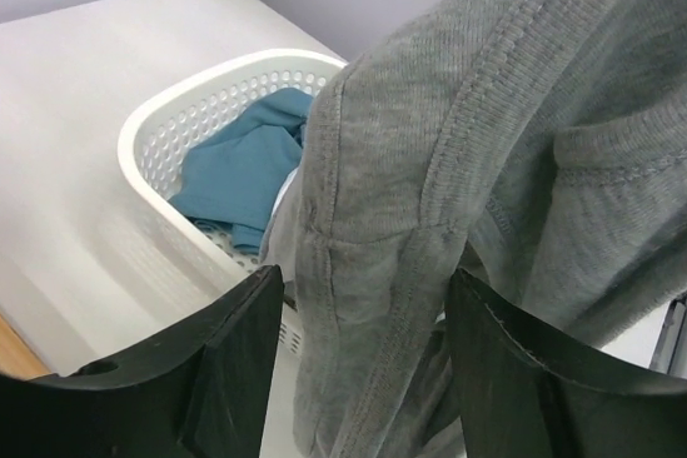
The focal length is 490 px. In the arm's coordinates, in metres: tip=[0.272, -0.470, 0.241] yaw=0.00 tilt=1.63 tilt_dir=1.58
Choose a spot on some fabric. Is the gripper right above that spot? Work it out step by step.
Fabric: pixel (553, 123)
Spot straight below the gripper: (361, 277)
Offset right in the picture ≈ 0.033 m
Offset up in the picture ≈ 0.009 m
Picture right, in the arm's axes = (cos(yaw), sin(yaw)) = (cos(0.00), sin(0.00)) = (1.000, 0.000)
Picture up, in the arm's axes = (-sin(yaw), cos(yaw)) = (0.000, 1.000)
Move = offset right × picture right + offset up × picture up = 0.033 × (1.000, 0.000) + 0.009 × (0.000, 1.000) = (0.033, 0.009) m
New position = tip + move = (0.272, -0.470) + (0.033, 0.009) = (0.305, -0.461) m
Length of the move = √(0.033² + 0.009²) = 0.034 m
Lined up (within 0.02 m)? 0.034 ≥ 0.02, so no
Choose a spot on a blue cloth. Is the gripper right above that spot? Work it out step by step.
Blue cloth: pixel (235, 170)
Spot straight below the gripper: (361, 277)
Offset right in the picture ≈ -0.065 m
Offset up in the picture ≈ 0.222 m
Picture right, in the arm's axes = (cos(yaw), sin(yaw)) = (cos(0.00), sin(0.00)) = (1.000, 0.000)
Picture up, in the arm's axes = (-sin(yaw), cos(yaw)) = (0.000, 1.000)
Move = offset right × picture right + offset up × picture up = -0.065 × (1.000, 0.000) + 0.222 × (0.000, 1.000) = (-0.065, 0.222) m
New position = tip + move = (0.272, -0.470) + (-0.065, 0.222) = (0.207, -0.248) m
Length of the move = √((-0.065)² + 0.222²) = 0.231 m
Lined up (within 0.02 m)? 0.231 ≥ 0.02, so no
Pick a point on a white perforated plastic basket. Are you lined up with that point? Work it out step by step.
White perforated plastic basket: pixel (192, 110)
Spot straight below the gripper: (361, 277)
Offset right in the picture ≈ -0.107 m
Offset up in the picture ≈ 0.244 m
Picture right, in the arm's axes = (cos(yaw), sin(yaw)) = (cos(0.00), sin(0.00)) = (1.000, 0.000)
Picture up, in the arm's axes = (-sin(yaw), cos(yaw)) = (0.000, 1.000)
Move = offset right × picture right + offset up × picture up = -0.107 × (1.000, 0.000) + 0.244 × (0.000, 1.000) = (-0.107, 0.244) m
New position = tip + move = (0.272, -0.470) + (-0.107, 0.244) = (0.165, -0.226) m
Length of the move = √((-0.107)² + 0.244²) = 0.266 m
Lined up (within 0.02 m)? 0.266 ≥ 0.02, so no
